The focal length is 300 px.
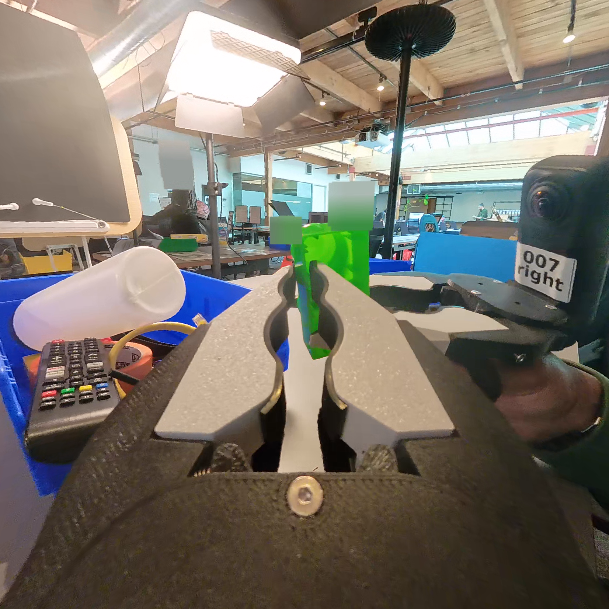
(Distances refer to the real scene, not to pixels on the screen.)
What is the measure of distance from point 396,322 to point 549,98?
639.1 centimetres

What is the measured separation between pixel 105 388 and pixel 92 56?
462.0 centimetres

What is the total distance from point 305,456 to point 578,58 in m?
6.53

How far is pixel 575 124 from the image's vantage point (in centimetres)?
468.2

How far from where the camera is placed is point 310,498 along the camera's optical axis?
0.05m

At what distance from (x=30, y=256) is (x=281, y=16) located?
248.6 cm

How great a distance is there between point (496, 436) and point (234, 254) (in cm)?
232.9

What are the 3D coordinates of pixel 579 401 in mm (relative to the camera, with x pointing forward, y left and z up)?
(201, -184, -65)

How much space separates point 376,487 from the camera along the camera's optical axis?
0.05 meters

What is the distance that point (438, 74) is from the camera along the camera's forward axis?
15.268ft

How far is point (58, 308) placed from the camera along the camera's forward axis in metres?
0.29

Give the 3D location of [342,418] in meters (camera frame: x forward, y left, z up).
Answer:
(0.071, -0.009, -0.027)

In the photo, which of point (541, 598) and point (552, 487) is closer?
point (541, 598)

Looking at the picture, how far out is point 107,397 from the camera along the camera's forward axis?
190 millimetres

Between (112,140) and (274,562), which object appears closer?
(274,562)

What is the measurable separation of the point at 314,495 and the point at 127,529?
1.18 inches

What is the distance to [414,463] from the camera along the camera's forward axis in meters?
0.06

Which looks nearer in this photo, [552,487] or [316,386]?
[552,487]

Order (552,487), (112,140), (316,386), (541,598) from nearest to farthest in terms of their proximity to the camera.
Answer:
(541,598), (552,487), (316,386), (112,140)

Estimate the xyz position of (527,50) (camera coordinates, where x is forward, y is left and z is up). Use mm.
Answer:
(3988, -3068, 3495)

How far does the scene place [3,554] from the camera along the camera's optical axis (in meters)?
0.17

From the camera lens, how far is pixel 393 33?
4.310 feet

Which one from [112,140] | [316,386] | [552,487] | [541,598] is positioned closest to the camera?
[541,598]
